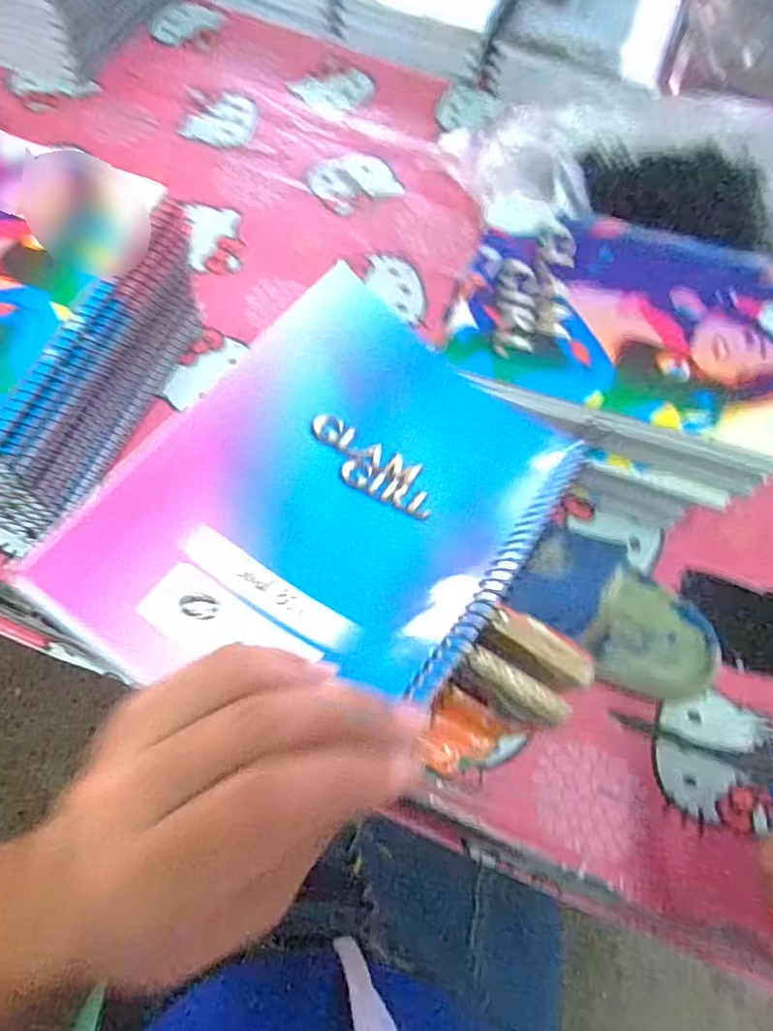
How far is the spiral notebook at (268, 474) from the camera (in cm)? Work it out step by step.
Endpoints: (406, 322), (134, 684)
True span ~ 18.2 cm
Span in pixels = sqrt((406 - 134)**2 + (684 - 322)**2) = 453 px
Focal length ~ 590 px
Depth = focal length * true span / span in pixels = 590 * 18.2 / 453 = 23.7 cm
